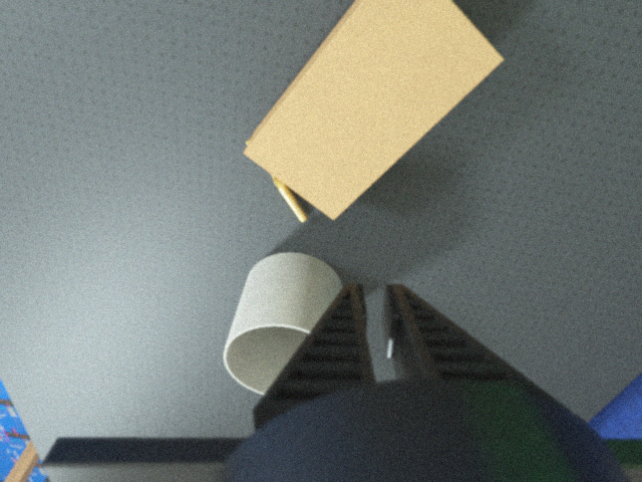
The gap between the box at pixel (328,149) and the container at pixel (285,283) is 0.083 m.
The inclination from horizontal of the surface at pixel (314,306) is 90 deg.
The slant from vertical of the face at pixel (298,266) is 1 deg.
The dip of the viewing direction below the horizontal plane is 53 deg.
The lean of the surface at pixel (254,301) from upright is 1 deg.
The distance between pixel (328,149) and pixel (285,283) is 0.149 m.
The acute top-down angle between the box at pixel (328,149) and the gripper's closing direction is 50 deg.
